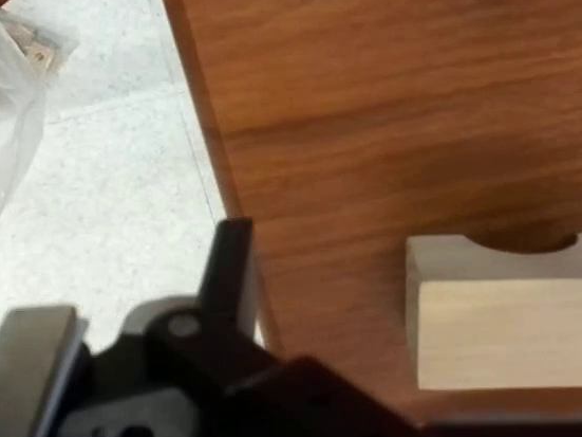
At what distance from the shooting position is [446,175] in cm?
21.0

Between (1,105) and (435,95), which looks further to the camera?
(1,105)

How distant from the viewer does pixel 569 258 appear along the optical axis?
194 mm

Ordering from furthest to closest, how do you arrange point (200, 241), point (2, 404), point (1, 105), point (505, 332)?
point (200, 241), point (1, 105), point (505, 332), point (2, 404)

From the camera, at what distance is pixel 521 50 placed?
196 mm

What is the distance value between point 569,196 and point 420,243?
0.043 meters

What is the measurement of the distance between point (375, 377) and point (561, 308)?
0.225 feet

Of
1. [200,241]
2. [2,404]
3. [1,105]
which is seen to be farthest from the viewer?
[200,241]

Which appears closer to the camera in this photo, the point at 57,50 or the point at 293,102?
the point at 293,102

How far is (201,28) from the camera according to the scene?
200 mm

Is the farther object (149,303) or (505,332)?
(149,303)

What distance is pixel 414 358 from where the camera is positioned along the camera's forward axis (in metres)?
0.198

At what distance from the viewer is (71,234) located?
108.9 centimetres

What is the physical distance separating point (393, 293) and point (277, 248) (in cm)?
3.6

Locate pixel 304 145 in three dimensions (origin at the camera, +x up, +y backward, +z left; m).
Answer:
(0.020, -0.209, -0.004)

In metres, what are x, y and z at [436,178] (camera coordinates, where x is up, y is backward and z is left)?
(0.011, -0.211, -0.040)

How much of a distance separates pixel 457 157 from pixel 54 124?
0.899 meters

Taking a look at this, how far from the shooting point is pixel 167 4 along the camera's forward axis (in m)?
0.202

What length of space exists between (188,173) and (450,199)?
853 millimetres

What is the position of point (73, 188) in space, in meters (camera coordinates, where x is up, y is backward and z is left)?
(0.041, -1.062, 0.291)

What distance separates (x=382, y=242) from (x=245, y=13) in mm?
74

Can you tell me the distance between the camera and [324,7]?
195mm

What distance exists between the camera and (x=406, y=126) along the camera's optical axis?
20.6 centimetres
